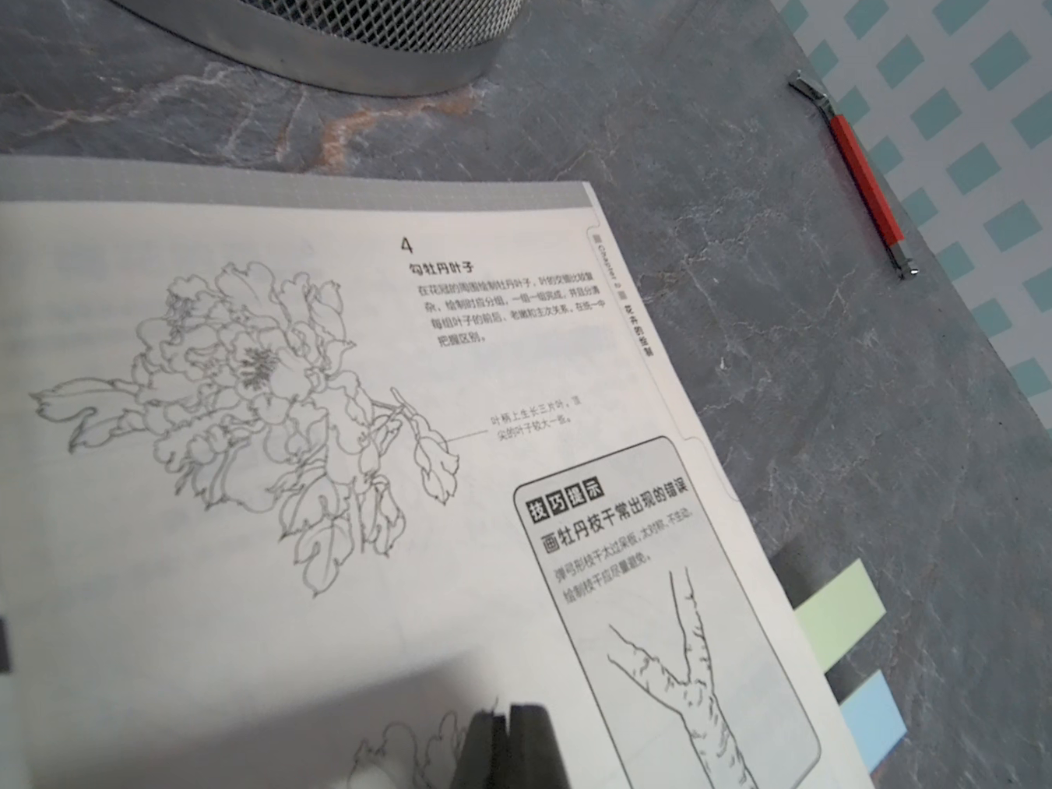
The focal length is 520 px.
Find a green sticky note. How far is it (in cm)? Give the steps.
Position in the image: (839, 614)
Edge pixels: (821, 589), (860, 638)
Apparent size = √((860 - 821)² + (638 - 589)²) = 63 px
Actual size ≈ 2.3 cm
Distance from the camera = focal length · actual size / apparent size = 520 · 2.3 / 63 = 19.0 cm
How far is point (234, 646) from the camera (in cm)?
9.4
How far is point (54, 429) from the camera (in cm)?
9.2
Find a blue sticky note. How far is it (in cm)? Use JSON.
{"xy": [870, 711], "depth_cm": 18.1}
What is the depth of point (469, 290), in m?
0.15
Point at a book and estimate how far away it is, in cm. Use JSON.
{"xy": [232, 474], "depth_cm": 10.3}
